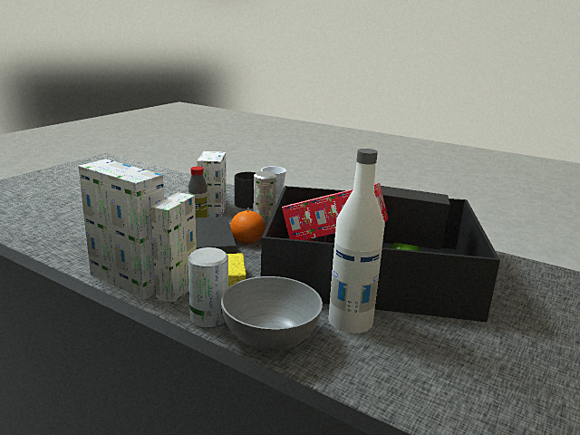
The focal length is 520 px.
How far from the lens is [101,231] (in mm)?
956

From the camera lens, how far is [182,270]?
94.6 centimetres

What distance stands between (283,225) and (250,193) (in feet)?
0.71

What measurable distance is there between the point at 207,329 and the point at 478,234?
53.8 centimetres

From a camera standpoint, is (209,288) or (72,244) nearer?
(209,288)

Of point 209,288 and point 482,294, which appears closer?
point 209,288

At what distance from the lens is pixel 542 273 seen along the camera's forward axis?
1.12 m

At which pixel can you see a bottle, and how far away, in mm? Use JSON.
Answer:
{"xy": [357, 252], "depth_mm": 826}

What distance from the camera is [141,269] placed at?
3.010 feet

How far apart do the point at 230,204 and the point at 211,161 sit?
18.4cm

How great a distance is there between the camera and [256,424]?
510 millimetres

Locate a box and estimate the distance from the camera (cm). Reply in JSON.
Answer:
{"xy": [120, 223], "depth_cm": 91.3}

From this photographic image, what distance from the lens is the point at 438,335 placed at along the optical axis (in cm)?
88.8

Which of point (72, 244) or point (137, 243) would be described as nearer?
point (137, 243)

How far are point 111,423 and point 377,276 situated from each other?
1.491 feet

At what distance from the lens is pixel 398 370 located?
31.38 inches

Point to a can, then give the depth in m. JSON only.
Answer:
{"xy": [207, 285], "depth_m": 0.836}

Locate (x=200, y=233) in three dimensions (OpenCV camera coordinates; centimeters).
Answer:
(-19.6, 3.5, 113.9)

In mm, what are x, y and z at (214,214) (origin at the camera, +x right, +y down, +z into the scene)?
(-193, -8, 1321)

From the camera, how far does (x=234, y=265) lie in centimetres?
100.4
